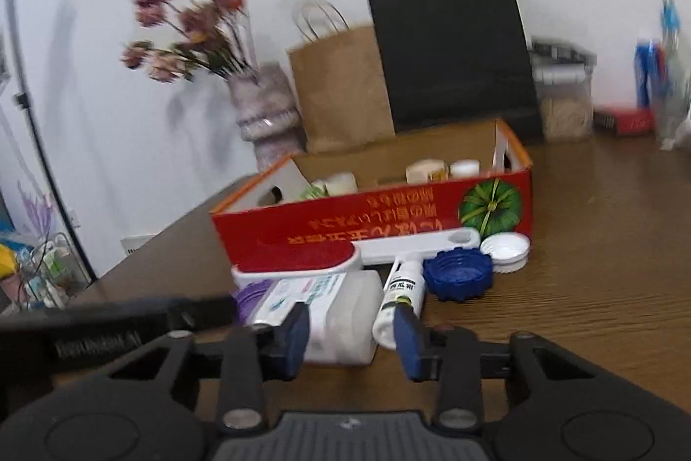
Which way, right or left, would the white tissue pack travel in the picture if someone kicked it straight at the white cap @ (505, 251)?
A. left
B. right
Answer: B. right
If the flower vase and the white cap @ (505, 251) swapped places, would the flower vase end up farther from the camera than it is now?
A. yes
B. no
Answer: B. no
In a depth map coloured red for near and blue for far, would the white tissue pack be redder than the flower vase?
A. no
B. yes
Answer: B. yes
